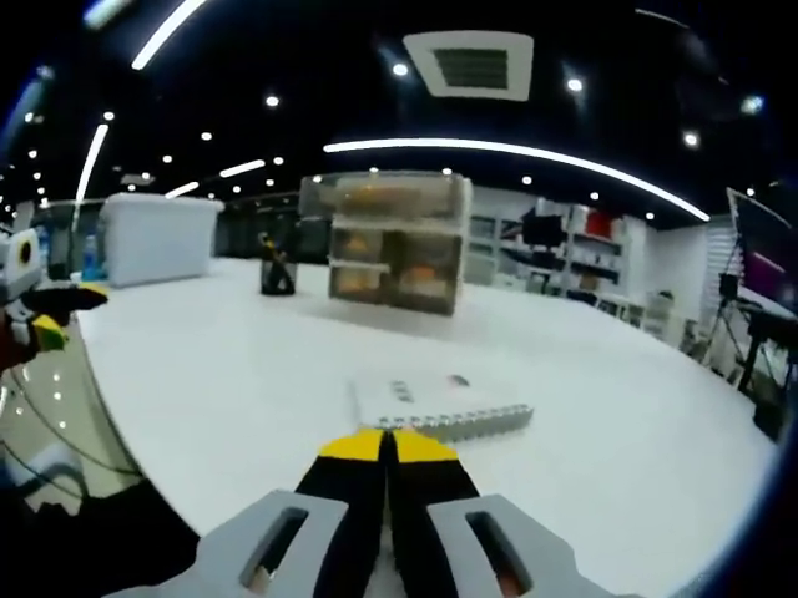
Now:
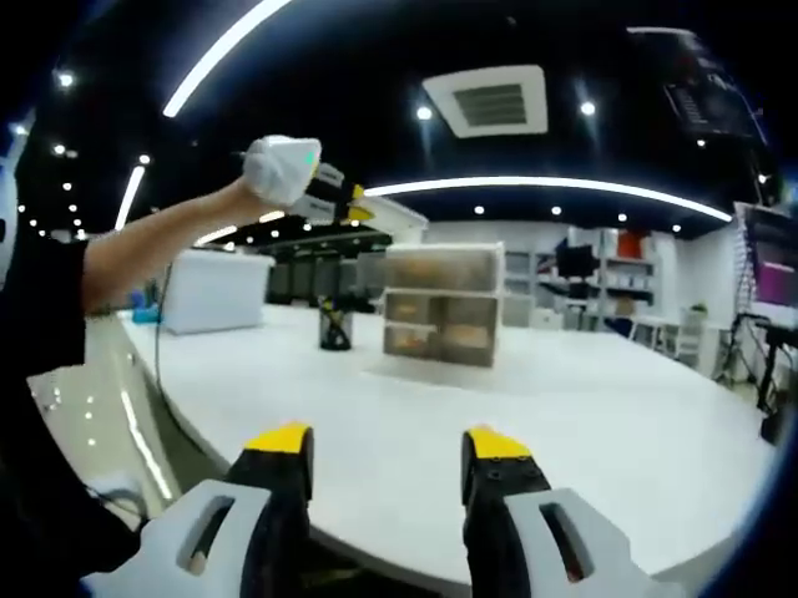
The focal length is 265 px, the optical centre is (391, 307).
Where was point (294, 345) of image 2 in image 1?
[236, 292]
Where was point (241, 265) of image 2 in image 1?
[185, 209]
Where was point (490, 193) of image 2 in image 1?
[461, 156]
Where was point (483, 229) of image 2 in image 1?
hidden
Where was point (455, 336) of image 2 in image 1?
[411, 281]
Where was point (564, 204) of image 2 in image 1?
[535, 175]
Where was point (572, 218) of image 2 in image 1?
[543, 190]
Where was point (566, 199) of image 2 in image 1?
[539, 171]
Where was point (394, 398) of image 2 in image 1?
[333, 344]
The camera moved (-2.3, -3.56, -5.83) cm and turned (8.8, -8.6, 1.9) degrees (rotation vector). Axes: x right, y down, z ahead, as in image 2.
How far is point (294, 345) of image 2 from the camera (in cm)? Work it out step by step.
Same point in image 1: (236, 292)
Lens distortion: too large to triangulate
Depth by eye ≈ 62.2 cm
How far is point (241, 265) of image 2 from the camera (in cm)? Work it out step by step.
Same point in image 1: (185, 209)
Lens distortion: too large to triangulate
Depth by eye ≈ 74.6 cm
